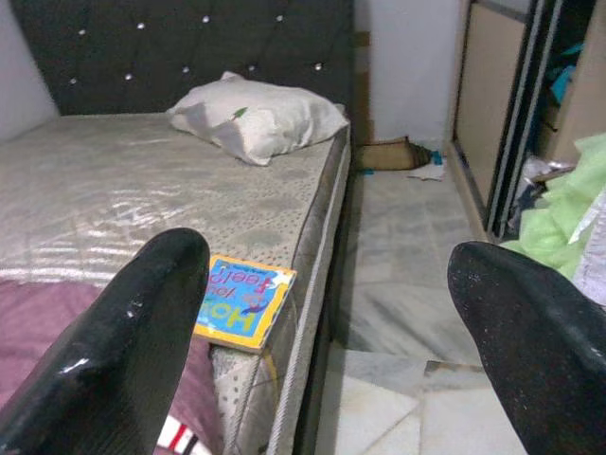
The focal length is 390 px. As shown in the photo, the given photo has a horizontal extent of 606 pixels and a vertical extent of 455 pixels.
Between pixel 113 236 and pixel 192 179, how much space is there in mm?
290

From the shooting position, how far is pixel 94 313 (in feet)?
0.211

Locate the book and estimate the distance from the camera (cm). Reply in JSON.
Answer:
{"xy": [240, 295], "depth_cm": 64.6}

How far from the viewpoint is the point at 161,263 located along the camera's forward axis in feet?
0.253

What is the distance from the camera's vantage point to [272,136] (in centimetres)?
111.9

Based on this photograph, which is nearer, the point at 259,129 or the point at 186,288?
the point at 186,288

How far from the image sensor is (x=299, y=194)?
37.17 inches

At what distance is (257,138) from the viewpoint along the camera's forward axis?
1108 millimetres

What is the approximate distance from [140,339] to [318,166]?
102.5cm

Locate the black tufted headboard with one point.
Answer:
(190, 47)

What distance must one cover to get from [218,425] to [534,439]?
464 mm

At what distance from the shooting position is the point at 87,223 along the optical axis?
0.920 meters

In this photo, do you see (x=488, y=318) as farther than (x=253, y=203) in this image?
No

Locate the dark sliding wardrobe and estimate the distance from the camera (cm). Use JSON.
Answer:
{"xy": [511, 113], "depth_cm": 106.8}

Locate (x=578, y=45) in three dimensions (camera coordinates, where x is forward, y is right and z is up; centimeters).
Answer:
(100.2, 70.1, 45.5)

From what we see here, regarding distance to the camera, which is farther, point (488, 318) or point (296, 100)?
point (296, 100)

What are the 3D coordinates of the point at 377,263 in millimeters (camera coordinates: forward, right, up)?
(1315, 240, -136)

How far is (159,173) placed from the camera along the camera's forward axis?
1.134 meters

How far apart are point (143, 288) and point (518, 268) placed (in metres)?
0.073

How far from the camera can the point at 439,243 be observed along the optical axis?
136.9cm
